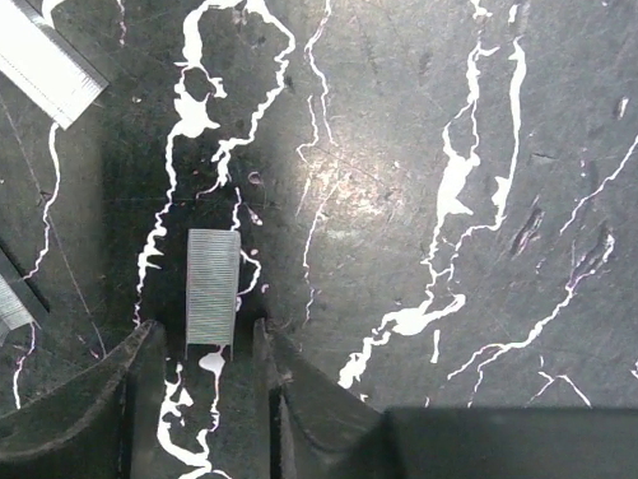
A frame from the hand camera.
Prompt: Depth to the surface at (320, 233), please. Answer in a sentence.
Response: From where the picture was taken, the surface at (320, 233) is about 14.2 centimeters away.

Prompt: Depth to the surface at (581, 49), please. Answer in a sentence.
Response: From where the picture was taken, the surface at (581, 49) is about 13.3 centimeters away.

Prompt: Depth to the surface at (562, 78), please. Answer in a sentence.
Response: From where the picture was taken, the surface at (562, 78) is about 13.5 centimeters away.

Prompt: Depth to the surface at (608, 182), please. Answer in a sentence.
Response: From where the picture was taken, the surface at (608, 182) is about 14.9 centimeters away.

